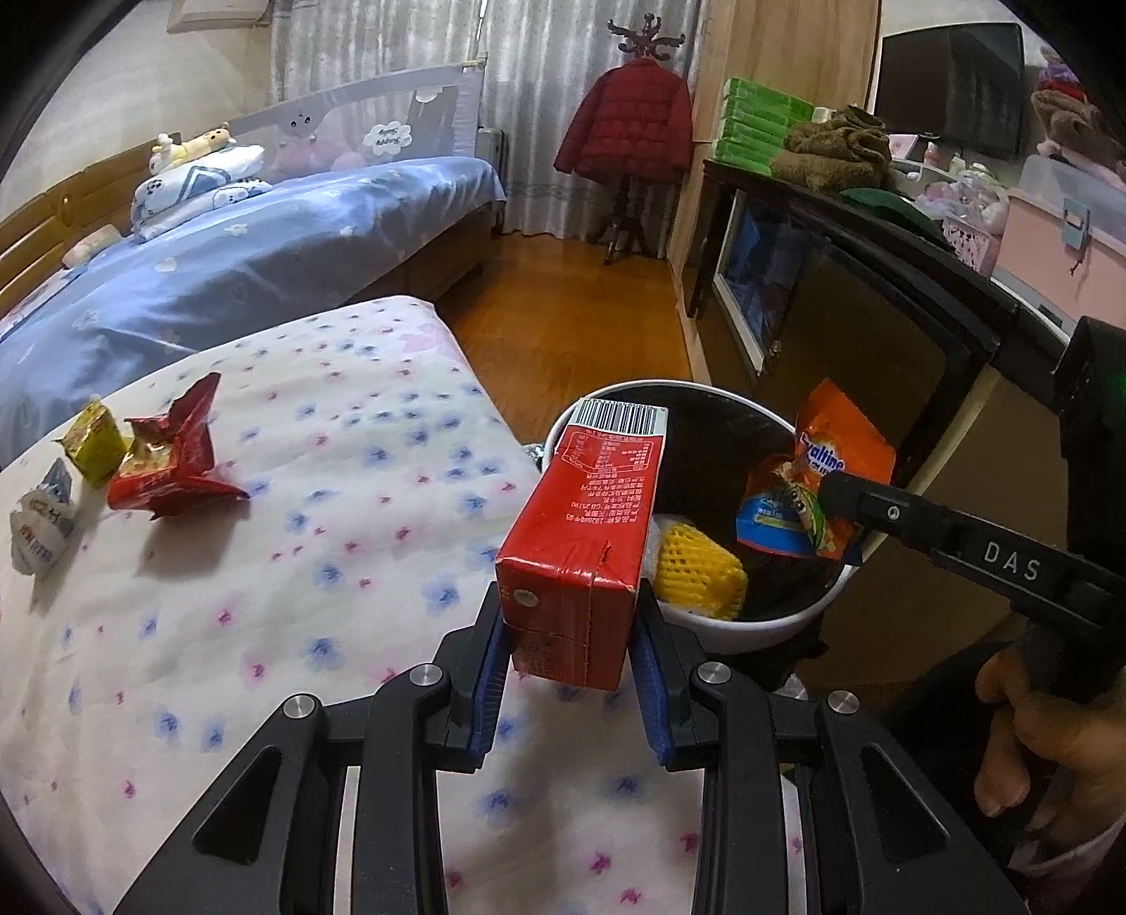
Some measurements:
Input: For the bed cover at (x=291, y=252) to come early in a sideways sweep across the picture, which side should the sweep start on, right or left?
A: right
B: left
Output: B
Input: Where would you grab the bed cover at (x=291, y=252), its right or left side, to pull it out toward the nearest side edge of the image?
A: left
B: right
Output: A
